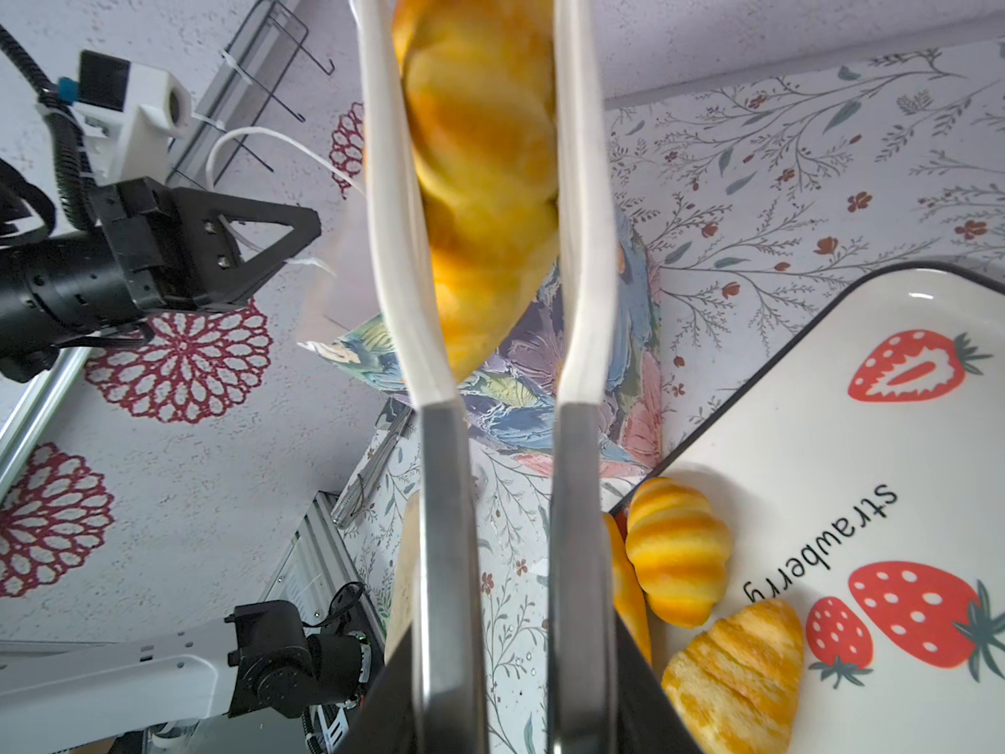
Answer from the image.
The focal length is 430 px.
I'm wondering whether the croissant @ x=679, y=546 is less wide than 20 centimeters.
Yes.
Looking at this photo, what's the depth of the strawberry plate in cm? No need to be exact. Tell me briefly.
From the viewpoint of this photo, the strawberry plate is 26 centimeters away.
